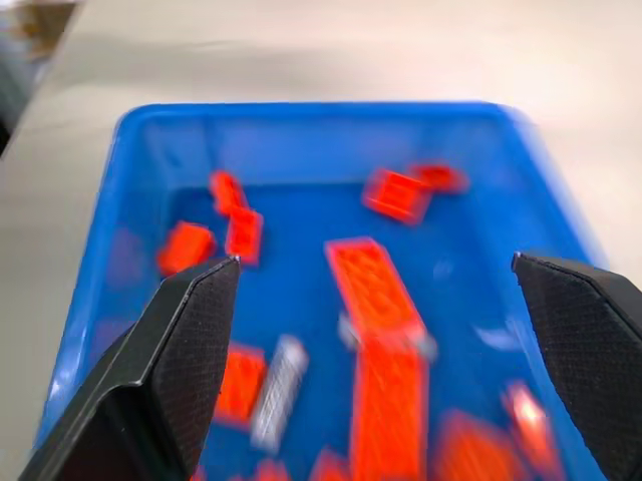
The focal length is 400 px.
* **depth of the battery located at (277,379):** 19.0 cm
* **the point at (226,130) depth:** 23.5 cm
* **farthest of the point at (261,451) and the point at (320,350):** The point at (320,350)
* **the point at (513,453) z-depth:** 18.0 cm
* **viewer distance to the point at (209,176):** 25.5 cm
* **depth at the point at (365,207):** 26.6 cm
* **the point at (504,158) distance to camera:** 24.1 cm
